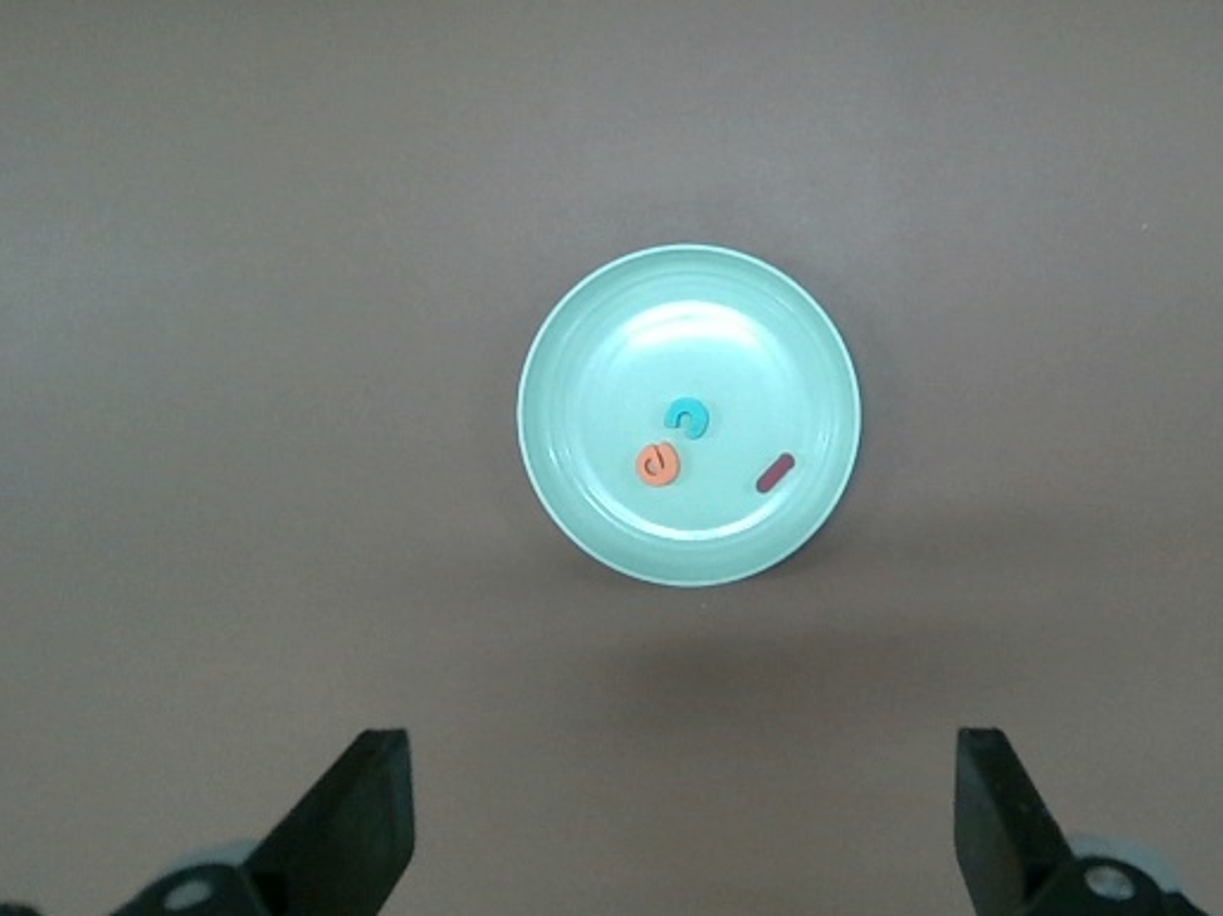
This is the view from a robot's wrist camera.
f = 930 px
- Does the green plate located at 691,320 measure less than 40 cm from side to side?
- yes
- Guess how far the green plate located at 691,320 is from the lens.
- Maybe 54.5 cm.
